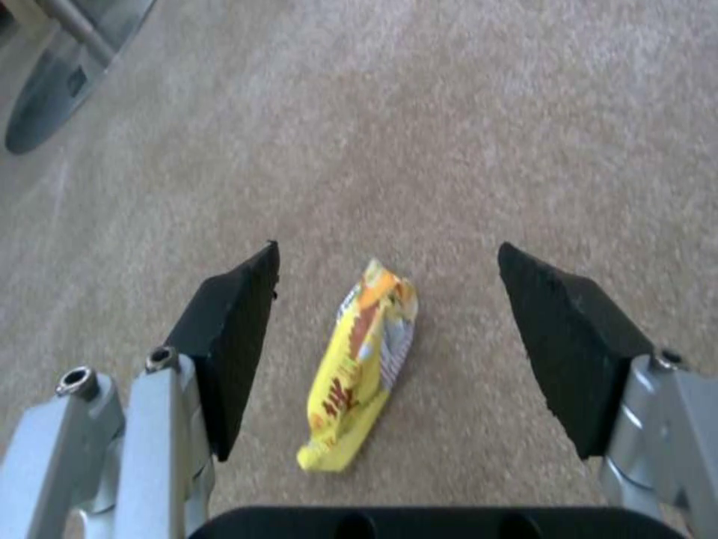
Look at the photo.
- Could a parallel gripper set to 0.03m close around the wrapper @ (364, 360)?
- no
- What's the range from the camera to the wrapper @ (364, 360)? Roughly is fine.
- It's roughly 21cm from the lens.
